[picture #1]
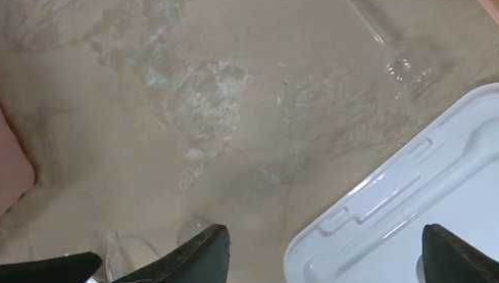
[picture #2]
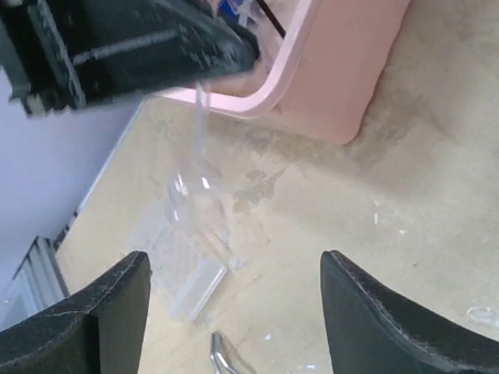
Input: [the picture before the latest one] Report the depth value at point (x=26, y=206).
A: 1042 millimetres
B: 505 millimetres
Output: B
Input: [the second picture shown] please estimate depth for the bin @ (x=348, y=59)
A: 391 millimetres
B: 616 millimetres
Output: A
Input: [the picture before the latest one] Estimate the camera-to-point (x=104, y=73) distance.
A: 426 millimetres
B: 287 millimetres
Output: A
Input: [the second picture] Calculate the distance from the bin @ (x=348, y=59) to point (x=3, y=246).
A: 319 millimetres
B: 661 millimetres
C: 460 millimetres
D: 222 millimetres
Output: B
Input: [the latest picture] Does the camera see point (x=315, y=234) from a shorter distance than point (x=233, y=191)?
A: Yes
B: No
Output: A
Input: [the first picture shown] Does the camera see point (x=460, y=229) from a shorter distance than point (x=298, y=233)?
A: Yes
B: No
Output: A
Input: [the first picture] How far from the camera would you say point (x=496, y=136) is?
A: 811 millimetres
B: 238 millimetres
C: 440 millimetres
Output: B
